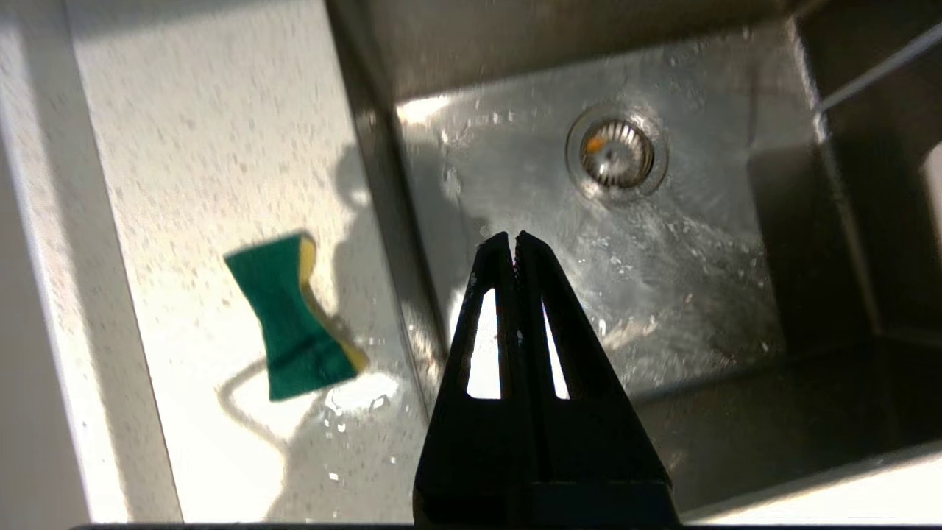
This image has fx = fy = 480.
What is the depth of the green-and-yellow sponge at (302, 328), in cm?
28.9
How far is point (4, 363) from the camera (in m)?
0.227
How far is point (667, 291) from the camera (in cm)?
52.9
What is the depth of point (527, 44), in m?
0.455
